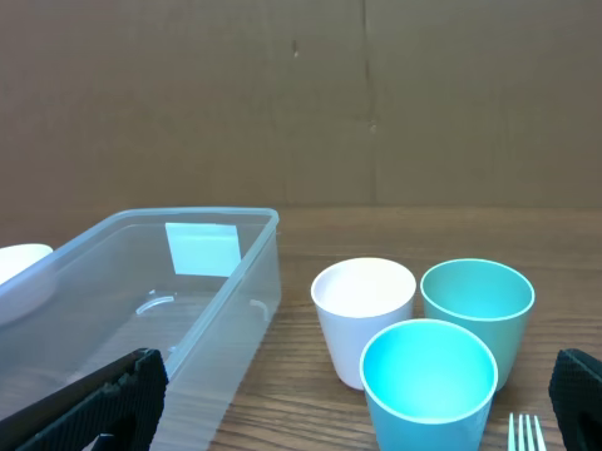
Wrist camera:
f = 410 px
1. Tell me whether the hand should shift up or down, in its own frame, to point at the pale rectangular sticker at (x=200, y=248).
down
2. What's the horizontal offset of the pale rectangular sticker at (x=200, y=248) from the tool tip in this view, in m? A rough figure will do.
0.16 left
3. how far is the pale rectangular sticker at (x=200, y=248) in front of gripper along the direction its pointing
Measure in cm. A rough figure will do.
31
